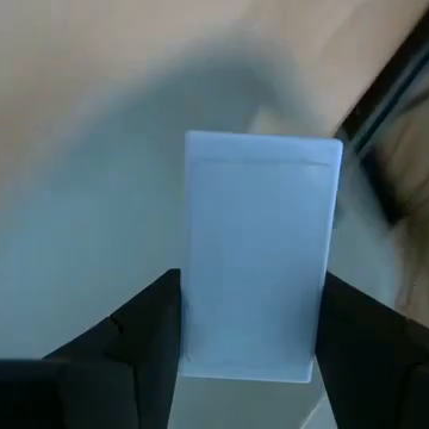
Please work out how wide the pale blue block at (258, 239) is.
Approximately 3.2 centimeters
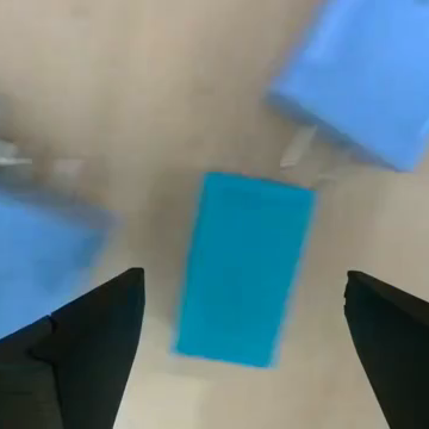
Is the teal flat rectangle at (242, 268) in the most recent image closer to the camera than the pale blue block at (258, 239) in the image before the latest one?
No
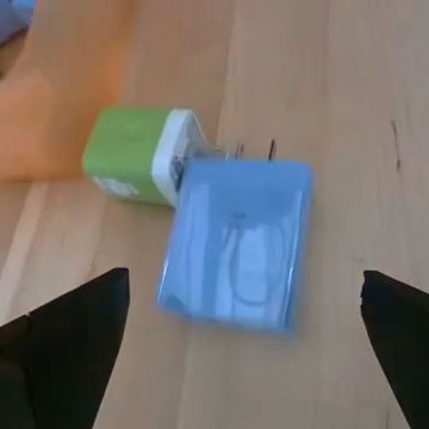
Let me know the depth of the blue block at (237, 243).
Approximately 12.5 centimeters
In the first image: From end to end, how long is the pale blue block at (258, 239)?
Approximately 5.9 centimeters
